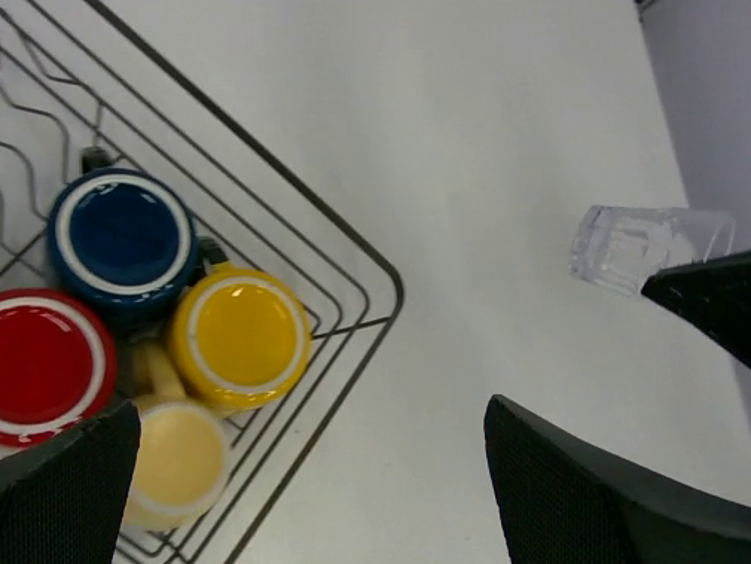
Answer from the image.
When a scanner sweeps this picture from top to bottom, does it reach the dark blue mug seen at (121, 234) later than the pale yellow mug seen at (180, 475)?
no

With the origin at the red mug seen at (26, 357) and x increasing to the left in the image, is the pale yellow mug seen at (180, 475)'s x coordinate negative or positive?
negative

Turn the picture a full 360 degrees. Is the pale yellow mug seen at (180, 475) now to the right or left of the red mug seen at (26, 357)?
right

